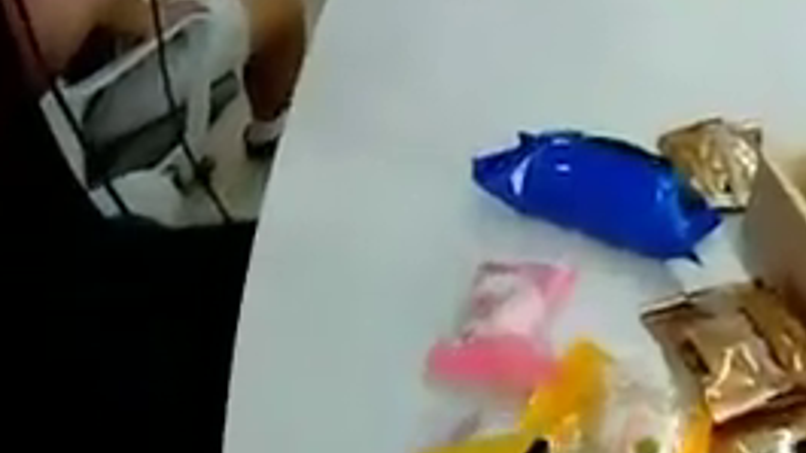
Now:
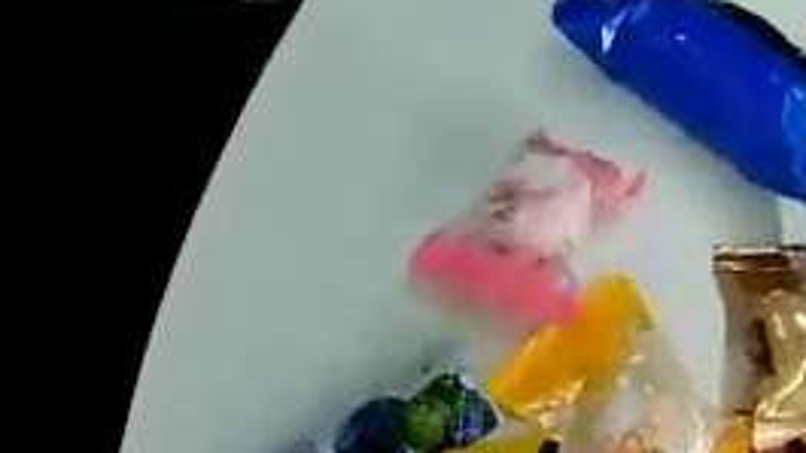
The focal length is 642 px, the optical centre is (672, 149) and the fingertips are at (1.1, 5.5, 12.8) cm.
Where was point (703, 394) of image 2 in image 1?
[667, 397]
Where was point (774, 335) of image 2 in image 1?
[701, 349]
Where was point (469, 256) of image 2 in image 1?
[470, 351]
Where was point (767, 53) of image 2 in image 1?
[634, 164]
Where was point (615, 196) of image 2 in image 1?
[560, 286]
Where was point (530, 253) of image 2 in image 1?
[512, 339]
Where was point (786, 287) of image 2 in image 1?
[699, 318]
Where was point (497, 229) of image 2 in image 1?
[484, 328]
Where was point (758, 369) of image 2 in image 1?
[697, 372]
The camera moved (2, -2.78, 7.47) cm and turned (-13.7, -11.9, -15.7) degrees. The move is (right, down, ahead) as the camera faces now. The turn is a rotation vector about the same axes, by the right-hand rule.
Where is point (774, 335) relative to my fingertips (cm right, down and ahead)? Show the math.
Match in image 1: (701, 349)
Lens distortion: small
With the camera's turn undone = (701, 349) rotated by (13.7, 11.9, 15.7) degrees = (798, 212)
Parallax in y = 212 - 335 = -123 px
Pixels from centre = 212 - 149 = 63 px
Depth = (focal length × move down - pixels from centre × move ahead) / parallax = (642 × (-2.78) - 63 × 7.47) / (-123) = (-1784.76 - 470.61) / (-123) = -2255.37 / (-123) = 18.3 cm
Right of the camera ≈ 3.0 cm
Down from the camera ≈ 5.5 cm
Offset = (right, down, depth) - fingertips = (3.0, 5.5, 18.3) - (1.1, 5.5, 12.8) = (1.9, 0.0, 5.5) cm
Between the fingers? no
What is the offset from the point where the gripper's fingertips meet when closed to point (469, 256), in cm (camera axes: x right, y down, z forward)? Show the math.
Match in image 1: (470, 351)
Lens distortion: too large to triangulate
Estimated depth ≈ 17.9 cm
Right of the camera ≈ -5.9 cm
Down from the camera ≈ 3.2 cm
Offset = (right, down, depth) - fingertips = (-5.9, 3.2, 17.9) - (1.1, 5.5, 12.8) = (-7.0, -2.3, 5.1) cm
Between the fingers? no
